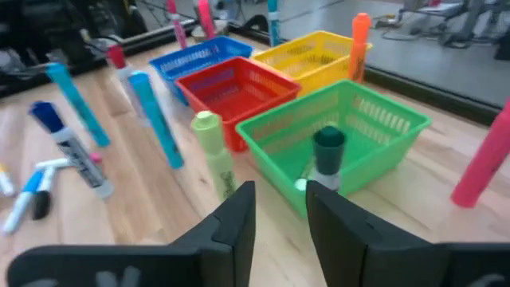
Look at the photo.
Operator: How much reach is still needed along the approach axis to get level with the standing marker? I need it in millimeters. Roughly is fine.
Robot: 36 millimeters
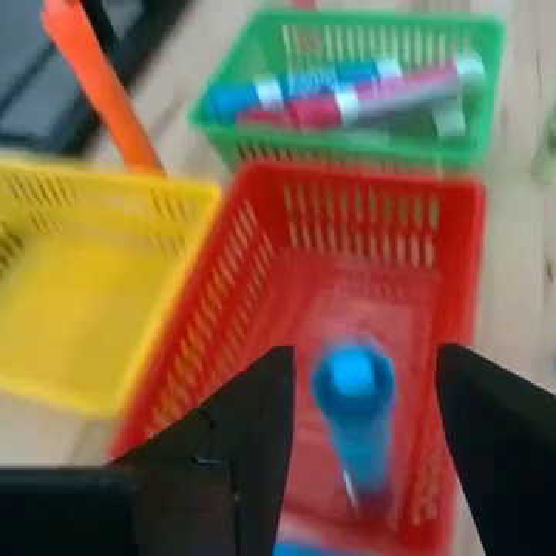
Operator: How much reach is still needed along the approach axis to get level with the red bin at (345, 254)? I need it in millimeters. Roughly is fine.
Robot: 157 millimeters
